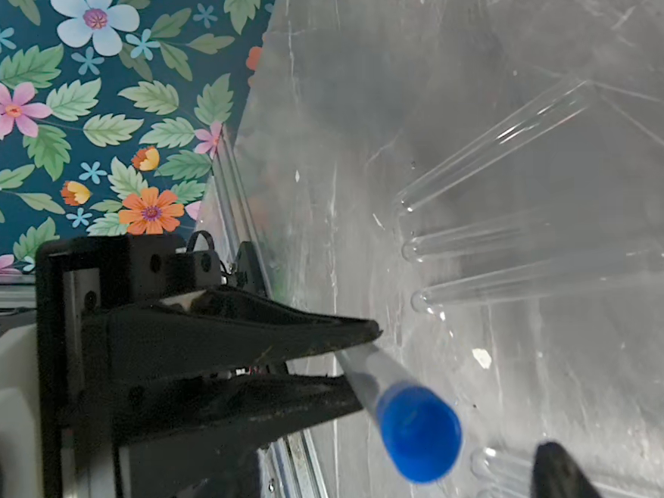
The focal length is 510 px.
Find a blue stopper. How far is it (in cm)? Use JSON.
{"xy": [429, 422], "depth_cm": 10.7}
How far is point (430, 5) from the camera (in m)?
0.33
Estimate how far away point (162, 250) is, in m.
0.20
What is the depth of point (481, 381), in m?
0.25
